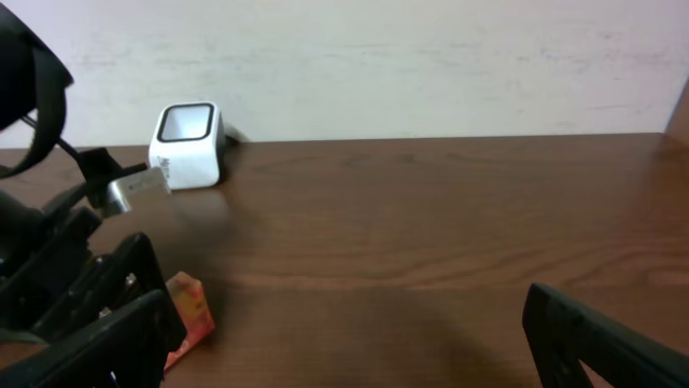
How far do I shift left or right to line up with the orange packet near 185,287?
11.2 cm left
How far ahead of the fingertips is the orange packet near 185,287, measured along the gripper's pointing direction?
roughly 12.5 cm
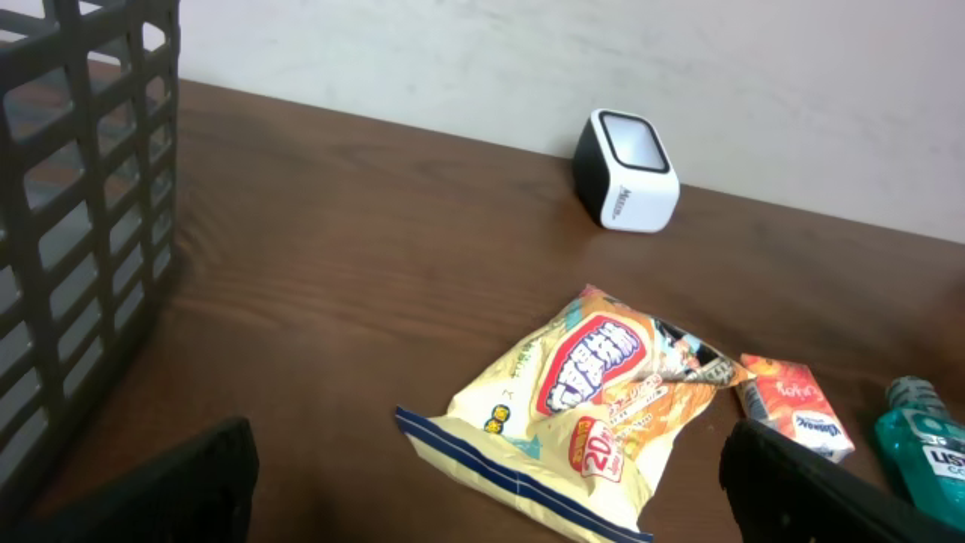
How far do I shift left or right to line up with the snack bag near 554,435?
3.6 cm right
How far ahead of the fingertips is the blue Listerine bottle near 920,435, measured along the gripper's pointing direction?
roughly 16.9 cm
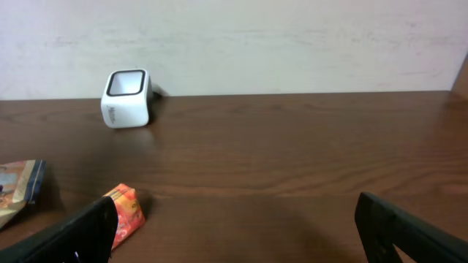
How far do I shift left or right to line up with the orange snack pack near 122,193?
11.9 cm left
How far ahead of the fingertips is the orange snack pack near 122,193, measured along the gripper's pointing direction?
roughly 13.1 cm
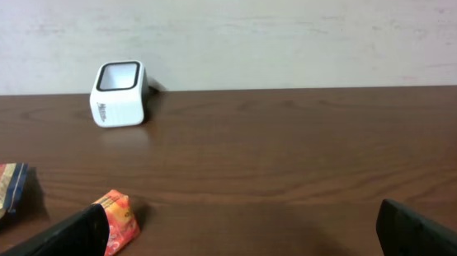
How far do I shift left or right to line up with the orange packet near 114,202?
11.9 cm left
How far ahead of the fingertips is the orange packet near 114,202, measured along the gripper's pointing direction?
roughly 13.0 cm
